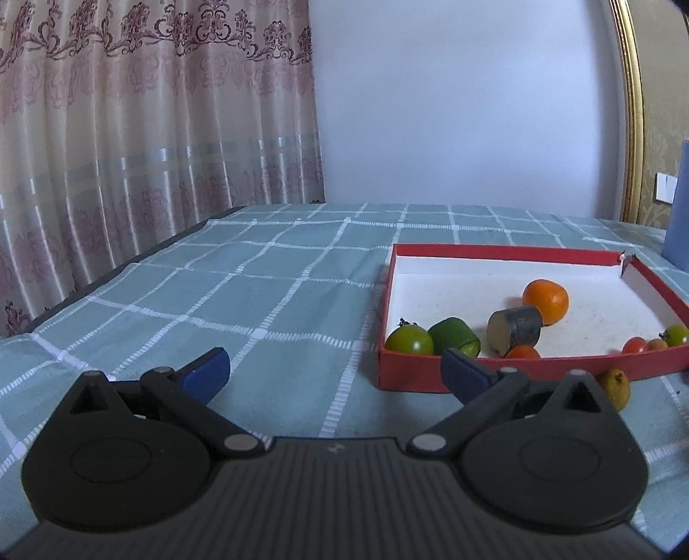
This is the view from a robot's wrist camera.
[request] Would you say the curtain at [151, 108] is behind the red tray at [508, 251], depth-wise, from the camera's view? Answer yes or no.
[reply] yes
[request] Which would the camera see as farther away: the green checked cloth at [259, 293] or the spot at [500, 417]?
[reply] green checked cloth at [259, 293]
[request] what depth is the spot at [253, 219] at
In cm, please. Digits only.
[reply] 62.5
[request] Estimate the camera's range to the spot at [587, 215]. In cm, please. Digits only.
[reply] 86.4
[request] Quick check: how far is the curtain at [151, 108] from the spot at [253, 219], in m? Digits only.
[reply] 0.505
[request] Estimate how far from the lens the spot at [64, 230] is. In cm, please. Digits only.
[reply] 57.7
